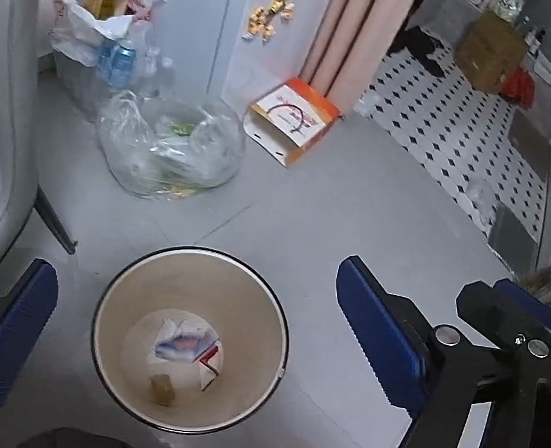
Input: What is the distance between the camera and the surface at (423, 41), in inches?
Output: 80.6 in.
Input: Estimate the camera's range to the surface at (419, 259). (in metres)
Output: 1.170 m.
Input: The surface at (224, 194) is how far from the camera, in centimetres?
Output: 102.9 cm.
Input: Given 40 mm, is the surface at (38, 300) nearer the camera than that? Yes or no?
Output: No.
